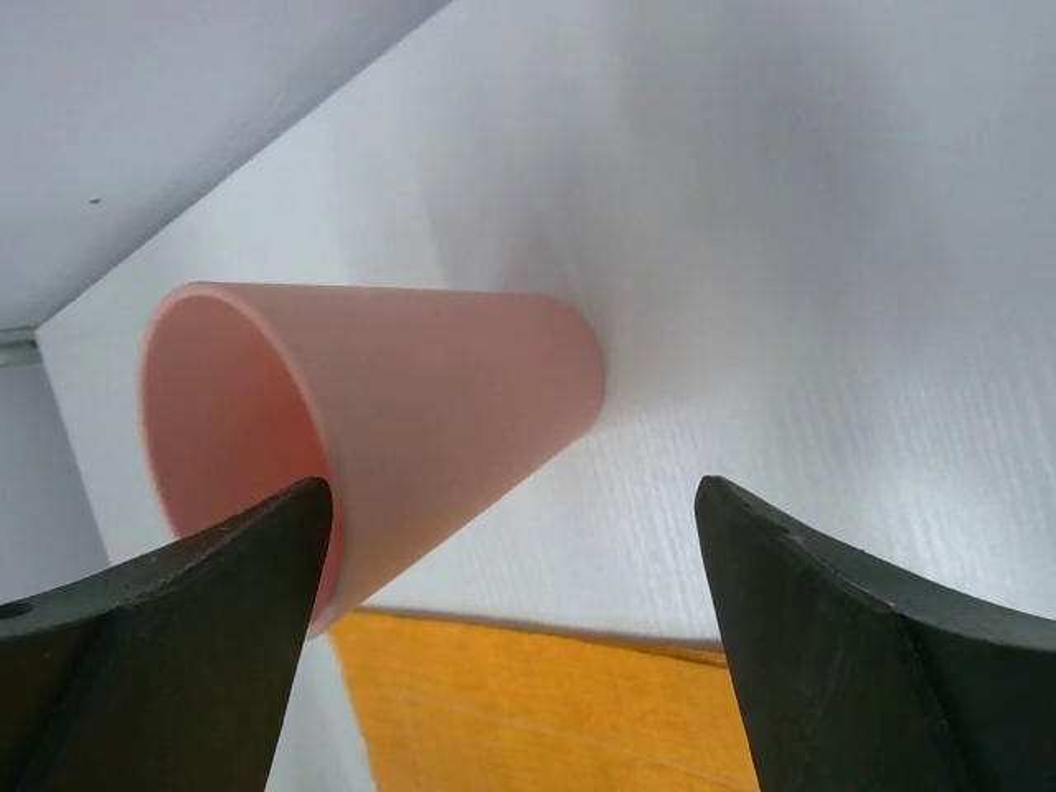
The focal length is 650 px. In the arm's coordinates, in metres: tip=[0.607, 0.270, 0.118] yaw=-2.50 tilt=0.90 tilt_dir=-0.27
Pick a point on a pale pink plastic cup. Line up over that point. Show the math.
Pale pink plastic cup: pixel (423, 400)
Going straight down, the gripper lands at: (677, 418)
Offset right in the picture: about -0.019 m
Offset up in the picture: about 0.019 m
Picture right, in the arm's axes = (cos(yaw), sin(yaw)) = (cos(-2.50), sin(-2.50)) = (-0.801, -0.598)
Picture up, in the arm's axes = (-sin(yaw), cos(yaw)) = (0.598, -0.801)
Move = offset right * picture right + offset up * picture up = -0.019 * (-0.801, -0.598) + 0.019 * (0.598, -0.801) = (0.027, -0.004) m
Target = tip + move = (0.607, 0.270) + (0.027, -0.004) = (0.634, 0.266) m
Distance to move = sqrt(0.027^2 + (-0.004)^2) = 0.027 m
Already lined up (within 0.02 m)? 0.027 >= 0.02, so no
